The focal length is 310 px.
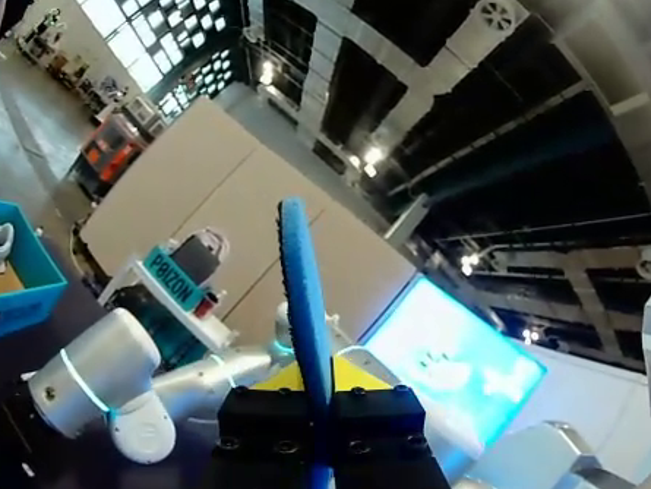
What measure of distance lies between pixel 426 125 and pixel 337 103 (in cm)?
236.3

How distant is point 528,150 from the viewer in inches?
169.48

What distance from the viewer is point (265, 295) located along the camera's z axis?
210.1 centimetres

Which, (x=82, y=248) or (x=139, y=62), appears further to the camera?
(x=139, y=62)

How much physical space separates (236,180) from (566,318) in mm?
8444

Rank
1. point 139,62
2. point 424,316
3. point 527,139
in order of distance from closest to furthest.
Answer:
point 424,316, point 527,139, point 139,62

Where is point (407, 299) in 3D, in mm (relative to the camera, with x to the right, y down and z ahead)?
(509, 342, 1861)

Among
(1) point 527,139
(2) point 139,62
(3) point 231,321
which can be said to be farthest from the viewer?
(2) point 139,62

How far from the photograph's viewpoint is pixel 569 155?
12.156 feet

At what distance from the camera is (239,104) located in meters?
8.240

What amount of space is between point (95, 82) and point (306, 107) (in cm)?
586.7

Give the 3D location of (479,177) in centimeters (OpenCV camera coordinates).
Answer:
(312.3, -134.0, 564.4)

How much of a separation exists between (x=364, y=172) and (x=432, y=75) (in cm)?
382.0

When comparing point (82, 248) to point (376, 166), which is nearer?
point (82, 248)

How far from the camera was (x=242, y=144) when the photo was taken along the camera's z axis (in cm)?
232.9

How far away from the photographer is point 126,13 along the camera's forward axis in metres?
4.710

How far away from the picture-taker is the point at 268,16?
5.817 m

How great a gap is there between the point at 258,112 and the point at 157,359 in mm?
9088

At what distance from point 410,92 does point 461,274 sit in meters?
5.217

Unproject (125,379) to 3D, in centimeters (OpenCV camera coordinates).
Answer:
(-24.1, 16.4, 29.0)

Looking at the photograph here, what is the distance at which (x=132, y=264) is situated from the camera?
5.043 feet

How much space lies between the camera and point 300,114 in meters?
8.249

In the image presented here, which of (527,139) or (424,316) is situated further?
(527,139)
